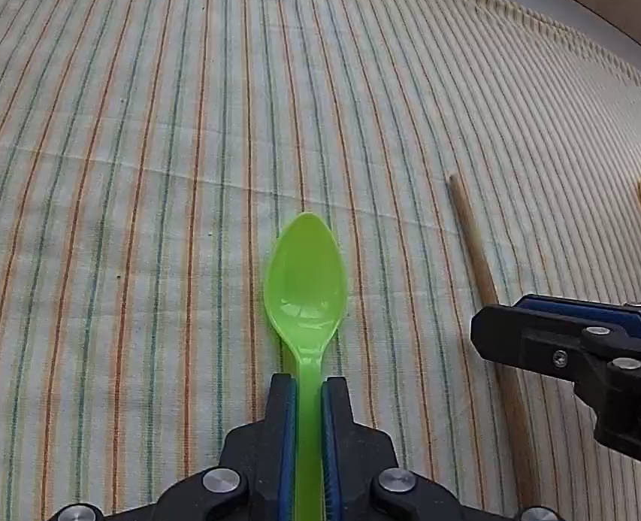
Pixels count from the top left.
[request] What's the z-distance of the point at (x=14, y=210) from the camera? A rough figure will do.
[reply] 12 cm
[request] How far is the point at (x=219, y=262) away from the point at (x=14, y=210)? A rough figure will do.
[reply] 7 cm
[request] I need to know: is the point at (x=223, y=74) over 9 cm from the camera? True or false?
[reply] True
[request] So how far away from us is the point at (x=219, y=262) in this picture? A rough figure will do.
[reply] 14 cm
[request] Is the point at (x=557, y=443) more distant from the camera than 6.9 cm? True or false?
[reply] True
[request] I want to know how far the point at (x=471, y=226) is from the camera. A rough figure will do.
[reply] 18 cm
[request] The point at (x=572, y=0) or the point at (x=141, y=321): which one is farther away from the camera?
[reply] The point at (x=572, y=0)
[request] Please compute the straight-line distance between the point at (x=572, y=0) and the point at (x=557, y=443). A rough figure will do.
[reply] 57 cm
